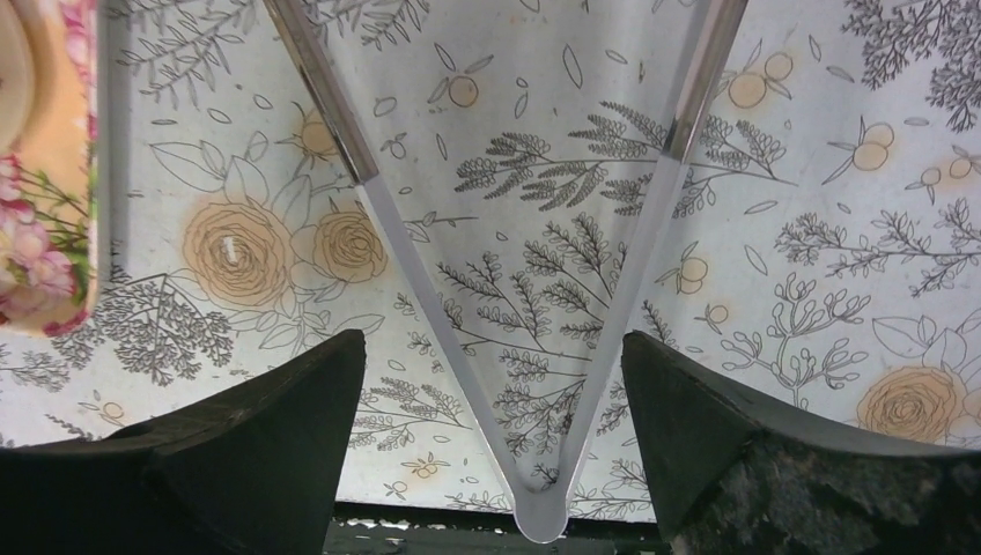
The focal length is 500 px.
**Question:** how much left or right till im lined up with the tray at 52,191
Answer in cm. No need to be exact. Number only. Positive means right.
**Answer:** -15

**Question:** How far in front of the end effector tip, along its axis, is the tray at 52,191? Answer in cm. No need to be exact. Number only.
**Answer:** 5

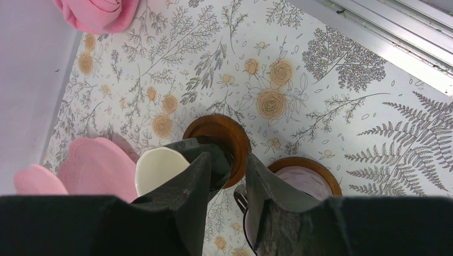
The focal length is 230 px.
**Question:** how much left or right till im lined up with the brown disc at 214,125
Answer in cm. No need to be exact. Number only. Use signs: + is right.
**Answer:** -2

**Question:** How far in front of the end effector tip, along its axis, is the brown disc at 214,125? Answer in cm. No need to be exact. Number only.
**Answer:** 13

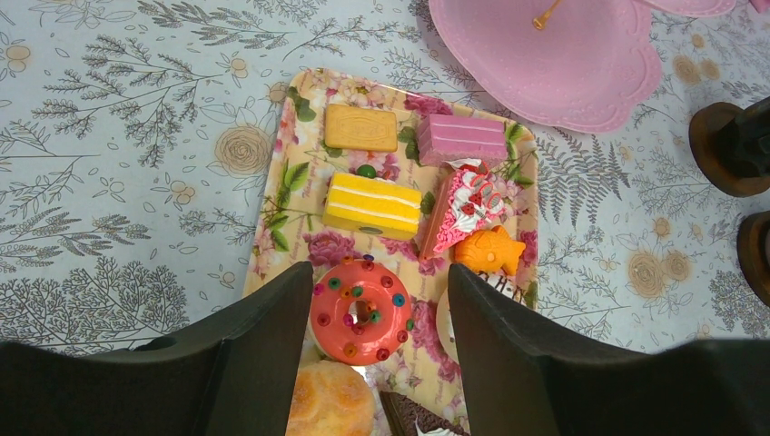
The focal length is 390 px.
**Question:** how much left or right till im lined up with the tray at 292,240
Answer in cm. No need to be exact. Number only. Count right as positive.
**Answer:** -6

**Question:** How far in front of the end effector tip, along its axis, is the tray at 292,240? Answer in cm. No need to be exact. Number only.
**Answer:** 8

